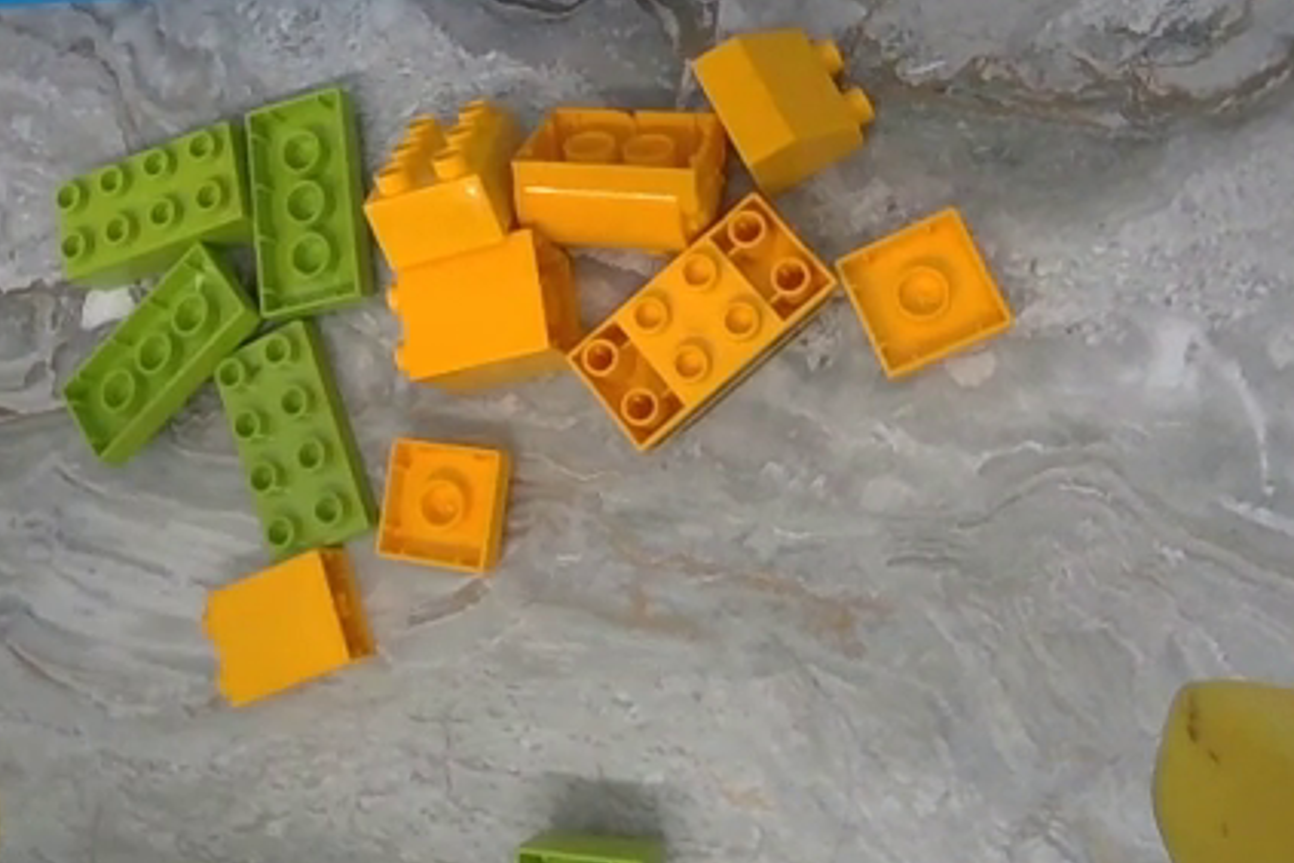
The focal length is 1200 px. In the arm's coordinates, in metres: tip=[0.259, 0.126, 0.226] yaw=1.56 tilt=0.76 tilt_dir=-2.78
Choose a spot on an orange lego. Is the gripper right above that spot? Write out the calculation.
Orange lego: at (751, 283)
Going straight down, the gripper lands at: (863, 646)
Gap right in the image ~ -0.019 m
Gap up in the image ~ 0.089 m
Image right, in the arm's axes = (cos(yaw), sin(yaw)) = (cos(1.56), sin(1.56)) = (0.011, 1.000)
Image up, in the arm's axes = (-sin(yaw), cos(yaw)) = (-1.000, 0.011)
Move = gap right * image right + gap up * image up = -0.019 * (0.011, 1.000) + 0.089 * (-1.000, 0.011) = (-0.089, -0.018) m
Goal = tip + move = (0.259, 0.126) + (-0.089, -0.018) = (0.170, 0.108) m
Distance to move = sqrt((-0.089)**2 + (-0.018)**2) = 0.091 m
Lined up (within 0.02 m)? 0.091 >= 0.02, so no
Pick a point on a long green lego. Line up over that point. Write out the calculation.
Long green lego: at (139, 212)
Going straight down, the gripper lands at: (863, 646)
Gap right in the image ~ -0.197 m
Gap up in the image ~ 0.128 m
Image right, in the arm's axes = (cos(yaw), sin(yaw)) = (cos(1.56), sin(1.56)) = (0.011, 1.000)
Image up, in the arm's axes = (-sin(yaw), cos(yaw)) = (-1.000, 0.011)
Move = gap right * image right + gap up * image up = -0.197 * (0.011, 1.000) + 0.128 * (-1.000, 0.011) = (-0.130, -0.196) m
Goal = tip + move = (0.259, 0.126) + (-0.130, -0.196) = (0.129, -0.070) m
Distance to move = sqrt((-0.130)**2 + (-0.196)**2) = 0.235 m
Lined up before moving (within 0.02 m)? 0.235 >= 0.02, so no
